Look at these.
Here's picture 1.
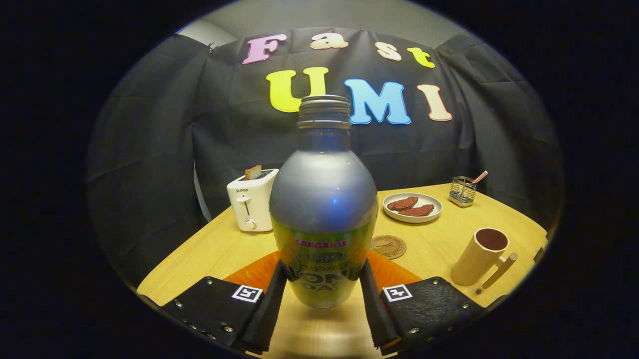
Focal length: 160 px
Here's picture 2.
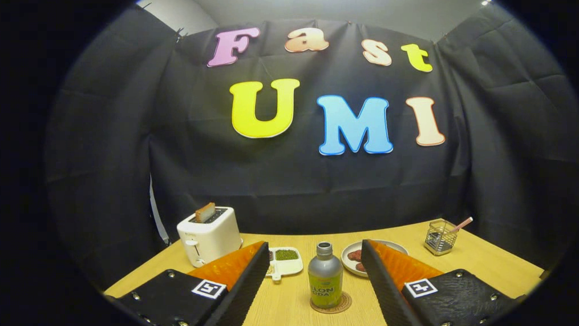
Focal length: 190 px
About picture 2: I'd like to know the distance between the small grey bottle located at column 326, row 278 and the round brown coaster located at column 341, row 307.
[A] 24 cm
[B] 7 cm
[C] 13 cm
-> [C]
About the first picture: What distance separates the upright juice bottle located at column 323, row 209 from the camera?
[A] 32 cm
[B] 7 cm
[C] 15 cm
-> [B]
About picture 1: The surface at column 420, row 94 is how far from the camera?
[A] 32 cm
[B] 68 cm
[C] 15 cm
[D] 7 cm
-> [B]
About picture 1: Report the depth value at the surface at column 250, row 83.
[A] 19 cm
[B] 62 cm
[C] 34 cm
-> [B]
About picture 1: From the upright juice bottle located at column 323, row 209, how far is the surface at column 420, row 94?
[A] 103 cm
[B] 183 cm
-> [A]
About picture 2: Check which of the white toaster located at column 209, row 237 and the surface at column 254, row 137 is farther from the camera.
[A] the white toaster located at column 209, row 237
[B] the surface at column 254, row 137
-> [B]
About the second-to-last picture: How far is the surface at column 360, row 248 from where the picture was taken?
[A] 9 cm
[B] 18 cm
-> [A]
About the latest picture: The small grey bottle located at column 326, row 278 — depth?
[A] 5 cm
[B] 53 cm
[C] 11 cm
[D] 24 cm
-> [D]
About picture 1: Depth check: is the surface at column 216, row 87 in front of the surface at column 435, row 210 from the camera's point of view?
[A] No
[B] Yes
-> [A]
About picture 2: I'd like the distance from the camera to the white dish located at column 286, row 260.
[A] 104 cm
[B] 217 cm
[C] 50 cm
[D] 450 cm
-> [C]
